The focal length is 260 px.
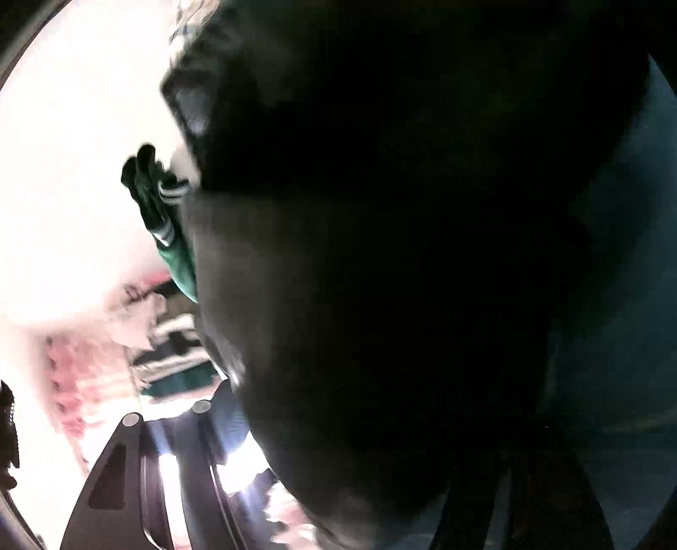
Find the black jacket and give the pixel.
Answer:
(402, 253)

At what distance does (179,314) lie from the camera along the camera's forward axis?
1.628 metres
